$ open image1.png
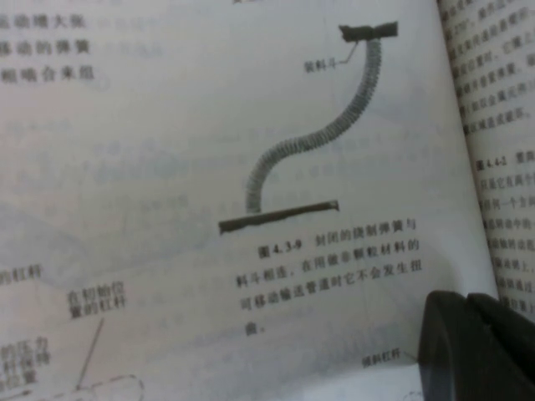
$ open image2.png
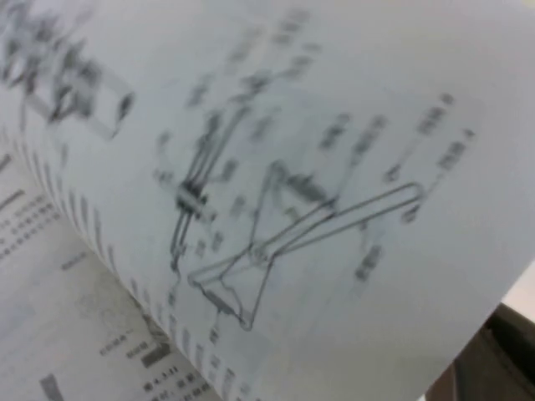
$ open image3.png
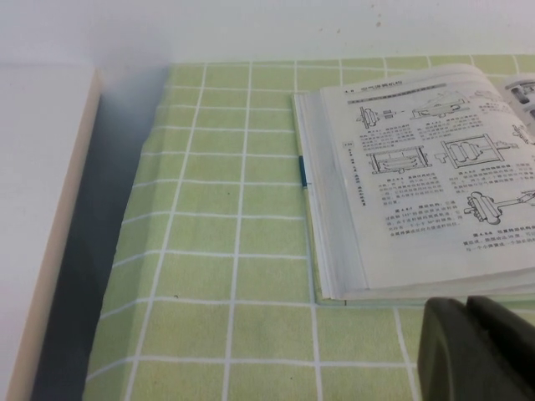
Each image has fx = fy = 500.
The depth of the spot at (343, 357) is 29.0 centimetres.
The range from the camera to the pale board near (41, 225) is 39.6 centimetres.
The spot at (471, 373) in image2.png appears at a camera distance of 7.9 centimetres.
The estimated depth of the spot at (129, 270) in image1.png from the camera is 10.1 centimetres.
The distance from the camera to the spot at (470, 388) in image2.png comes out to 7.6 centimetres.
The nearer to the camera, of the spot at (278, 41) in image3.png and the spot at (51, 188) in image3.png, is the spot at (51, 188) in image3.png.
